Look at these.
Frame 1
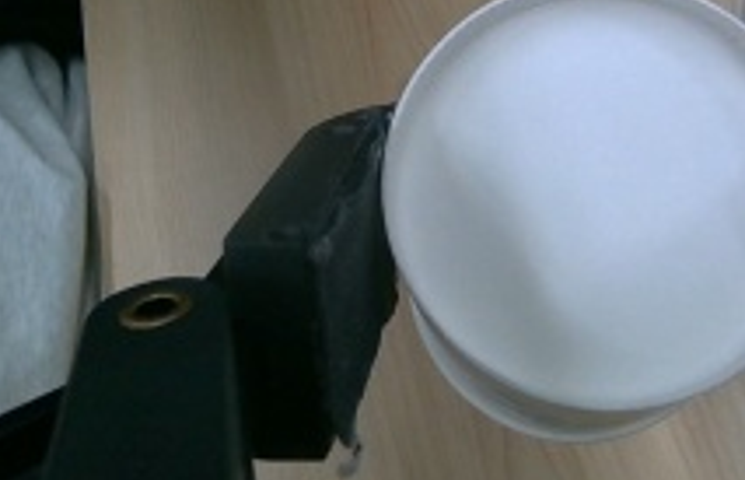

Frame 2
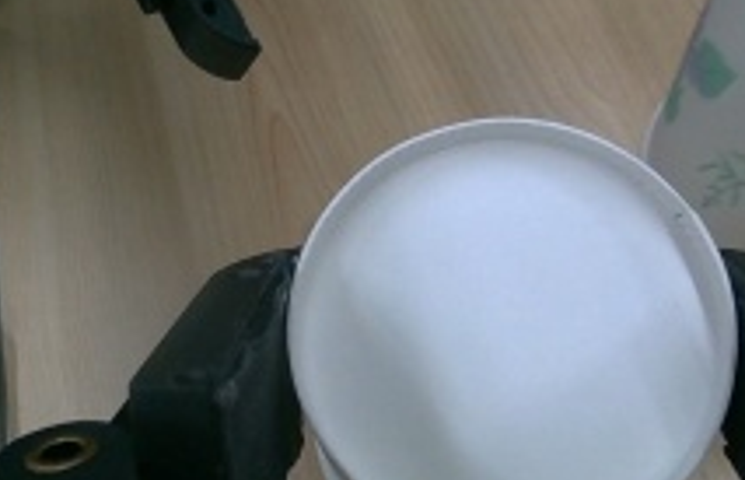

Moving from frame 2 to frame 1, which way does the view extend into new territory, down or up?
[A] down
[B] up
A
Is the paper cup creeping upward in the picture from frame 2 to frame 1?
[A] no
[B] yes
B
